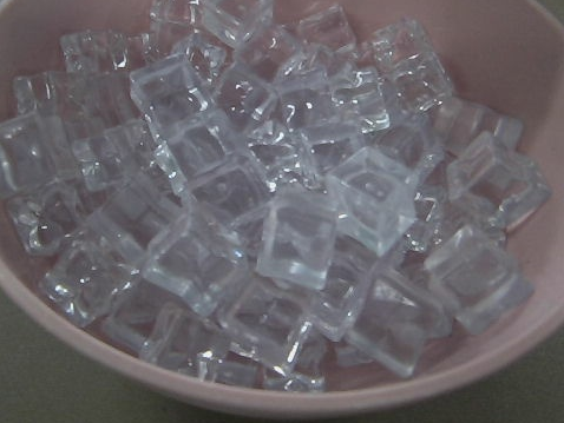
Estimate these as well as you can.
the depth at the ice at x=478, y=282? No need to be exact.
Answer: Depth: 16 centimetres.
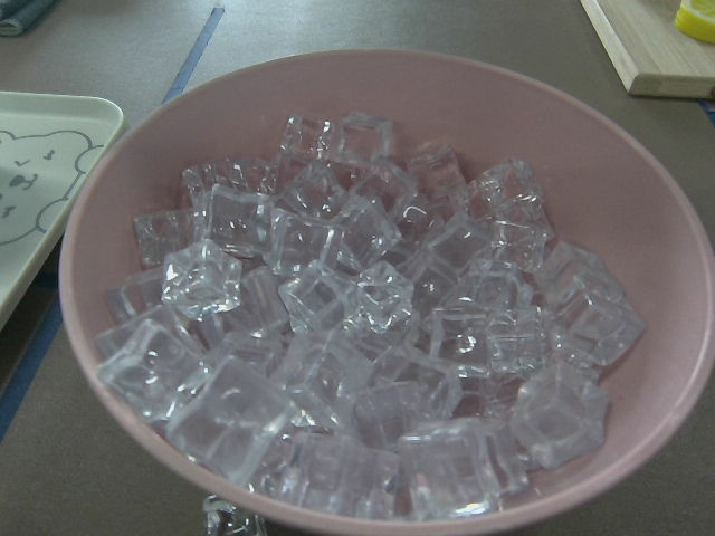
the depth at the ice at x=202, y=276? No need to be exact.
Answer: Depth: 17 centimetres.
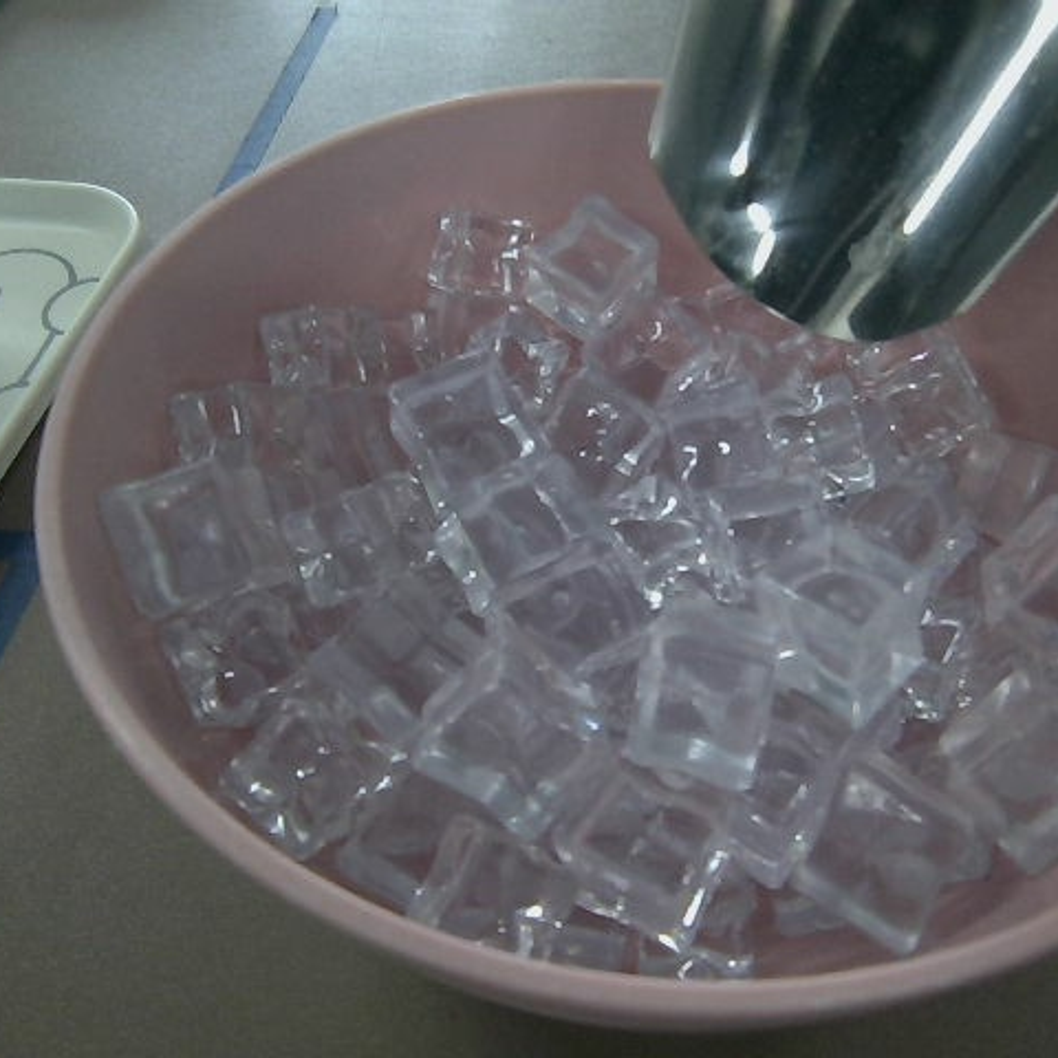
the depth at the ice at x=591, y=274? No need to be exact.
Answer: Depth: 24 centimetres.
